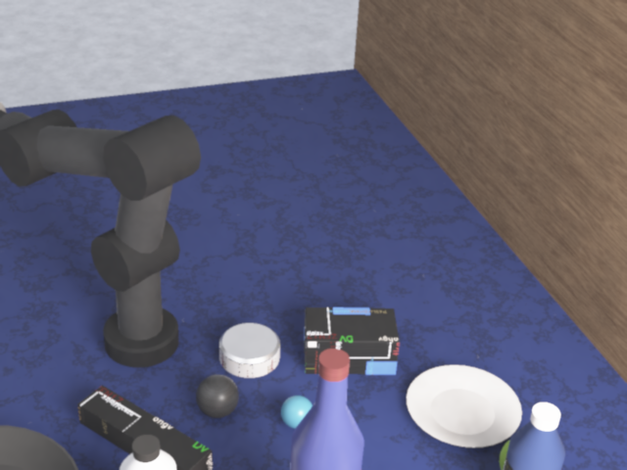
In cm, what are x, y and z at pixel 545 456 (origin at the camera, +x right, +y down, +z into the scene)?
(25.6, 24.5, 108.9)

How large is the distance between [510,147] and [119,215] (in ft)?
2.221

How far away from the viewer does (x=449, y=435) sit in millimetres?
1287

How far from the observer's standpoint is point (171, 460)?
3.655 ft

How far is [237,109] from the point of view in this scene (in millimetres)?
2020

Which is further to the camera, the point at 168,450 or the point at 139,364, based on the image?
the point at 139,364

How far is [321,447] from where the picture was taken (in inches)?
39.22

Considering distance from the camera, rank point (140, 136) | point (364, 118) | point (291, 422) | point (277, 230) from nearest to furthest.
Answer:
point (140, 136) < point (291, 422) < point (277, 230) < point (364, 118)

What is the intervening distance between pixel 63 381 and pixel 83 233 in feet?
1.158

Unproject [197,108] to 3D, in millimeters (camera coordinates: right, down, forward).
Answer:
(-237, -259, 2015)

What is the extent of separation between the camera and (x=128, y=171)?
1173 millimetres

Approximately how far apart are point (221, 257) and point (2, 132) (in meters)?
0.438

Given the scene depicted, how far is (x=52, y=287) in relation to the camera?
151.6 centimetres

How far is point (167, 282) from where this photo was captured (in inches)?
60.63

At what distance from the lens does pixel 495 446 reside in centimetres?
128.9

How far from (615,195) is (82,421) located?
0.777 meters

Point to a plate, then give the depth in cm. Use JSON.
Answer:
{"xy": [463, 405], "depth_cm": 134.3}

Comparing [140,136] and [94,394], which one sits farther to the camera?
[94,394]

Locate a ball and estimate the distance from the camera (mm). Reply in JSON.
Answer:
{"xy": [217, 396], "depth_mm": 1273}
